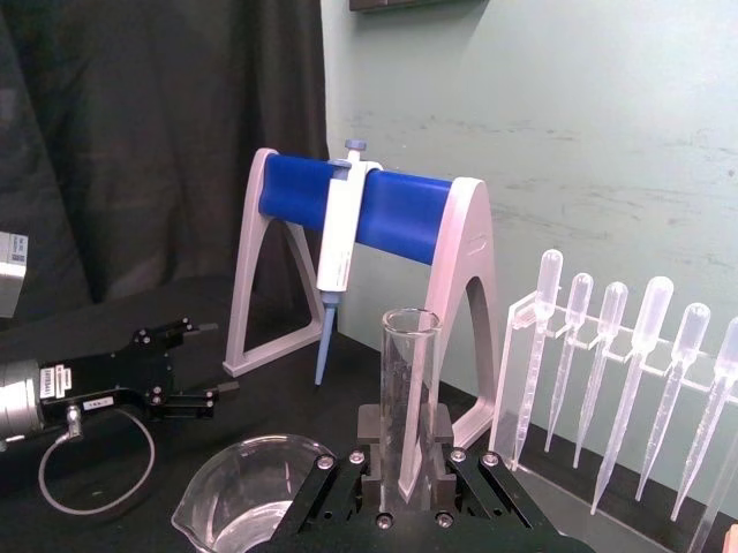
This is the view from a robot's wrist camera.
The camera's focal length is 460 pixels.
Comparing the test tube at pixel (409, 380) with pixel (657, 166), the nearer to the camera is the test tube at pixel (409, 380).
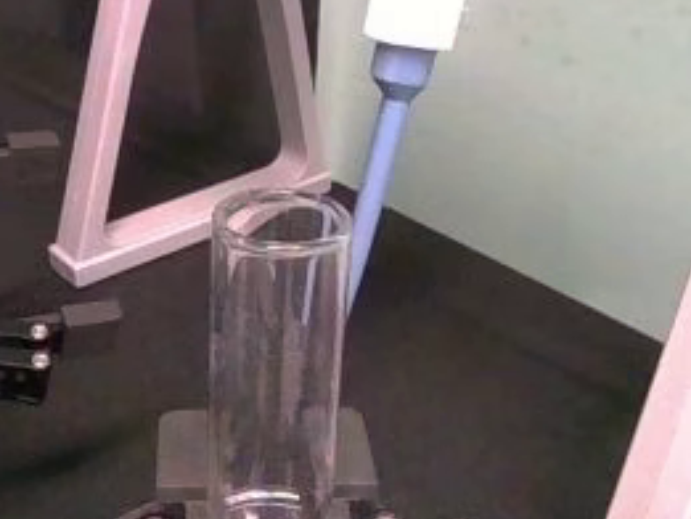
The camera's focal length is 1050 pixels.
Comparing pixel (504, 62) with the tube at pixel (276, 369), the nearer to the camera is the tube at pixel (276, 369).
